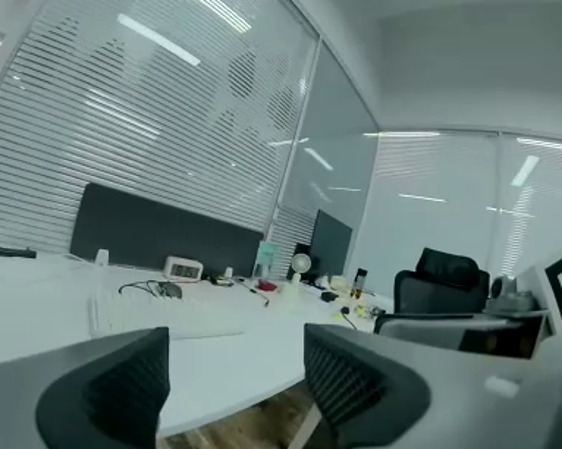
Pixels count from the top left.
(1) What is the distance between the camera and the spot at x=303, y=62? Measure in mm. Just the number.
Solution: 1228
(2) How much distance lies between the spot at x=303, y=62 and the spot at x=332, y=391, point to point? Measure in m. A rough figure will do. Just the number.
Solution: 1.59
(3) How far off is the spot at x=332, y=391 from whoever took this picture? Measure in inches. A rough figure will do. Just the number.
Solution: 3
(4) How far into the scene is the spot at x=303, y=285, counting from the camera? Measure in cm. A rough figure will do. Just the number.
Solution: 129
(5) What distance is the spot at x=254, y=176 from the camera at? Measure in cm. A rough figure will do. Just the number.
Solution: 107
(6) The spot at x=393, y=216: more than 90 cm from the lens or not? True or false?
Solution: True
